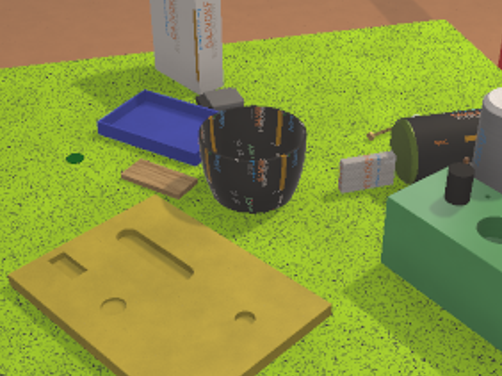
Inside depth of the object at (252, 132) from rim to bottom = 0.058 m
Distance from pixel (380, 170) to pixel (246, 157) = 0.137 m
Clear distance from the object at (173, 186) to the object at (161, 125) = 0.023 m
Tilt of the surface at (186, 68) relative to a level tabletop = 90 deg
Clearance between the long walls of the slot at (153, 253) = 0.021 m
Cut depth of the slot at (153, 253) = 0.008 m
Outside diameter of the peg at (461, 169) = 0.021 m
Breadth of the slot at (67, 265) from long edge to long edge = 0.016 m
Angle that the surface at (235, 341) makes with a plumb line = 90 deg
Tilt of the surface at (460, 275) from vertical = 0 deg
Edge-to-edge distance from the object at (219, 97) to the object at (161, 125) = 0.007 m
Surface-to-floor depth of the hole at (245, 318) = 0.006 m
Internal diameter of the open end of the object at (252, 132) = 0.097 m
